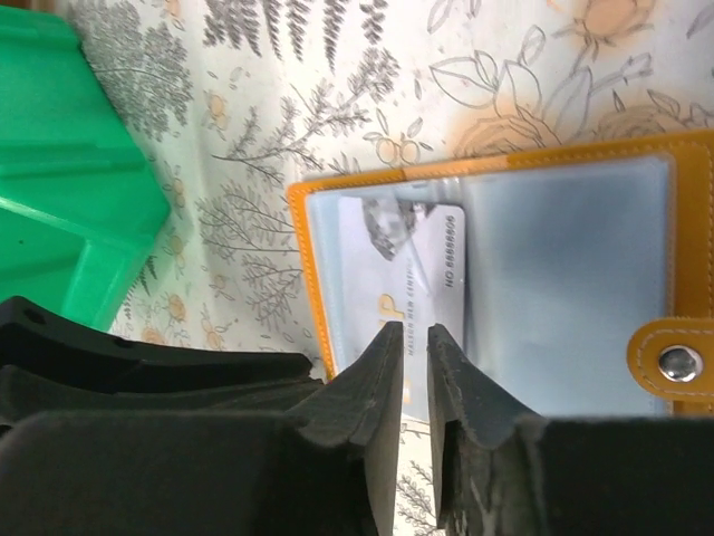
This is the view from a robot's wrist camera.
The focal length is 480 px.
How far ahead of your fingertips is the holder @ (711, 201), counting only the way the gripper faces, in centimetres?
Estimated 1.1 centimetres.
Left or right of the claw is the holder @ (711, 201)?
Should be right.
